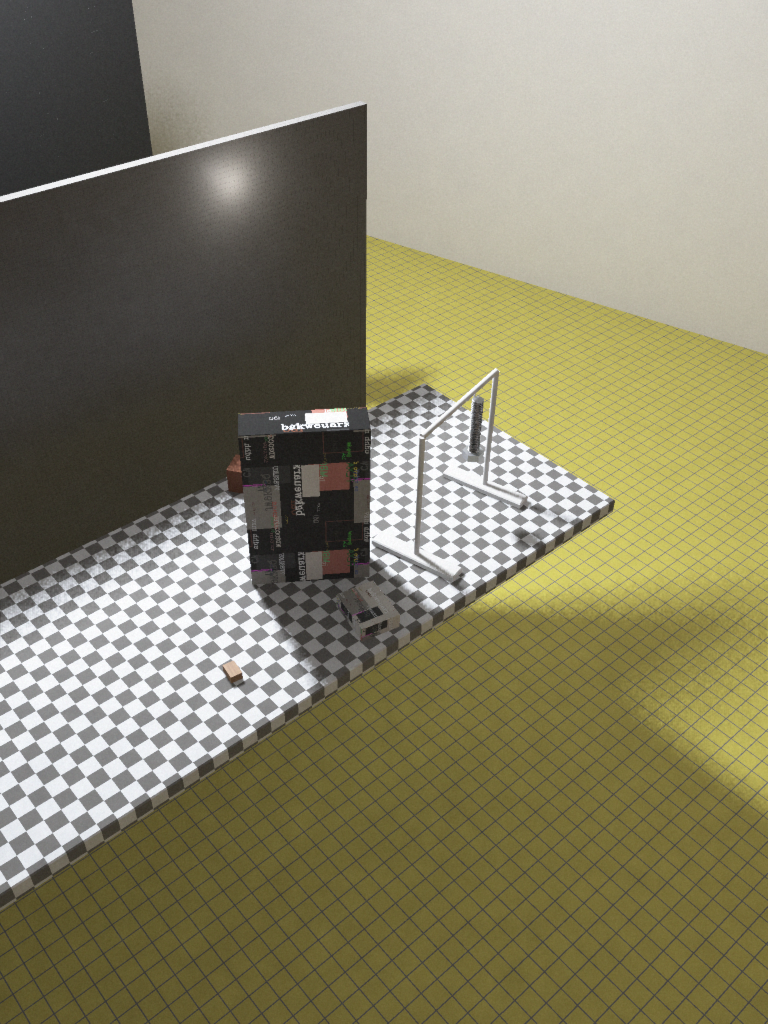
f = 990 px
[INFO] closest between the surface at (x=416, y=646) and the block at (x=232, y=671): The block at (x=232, y=671)
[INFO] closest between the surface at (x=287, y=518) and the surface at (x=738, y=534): The surface at (x=287, y=518)
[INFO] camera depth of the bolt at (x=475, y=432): 1.63 meters
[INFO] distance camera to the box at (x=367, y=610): 1.52 meters
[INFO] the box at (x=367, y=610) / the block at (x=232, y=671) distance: 0.22 meters
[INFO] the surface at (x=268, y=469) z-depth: 1.45 meters
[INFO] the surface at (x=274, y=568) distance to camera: 1.58 meters
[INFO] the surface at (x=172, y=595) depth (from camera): 1.58 meters
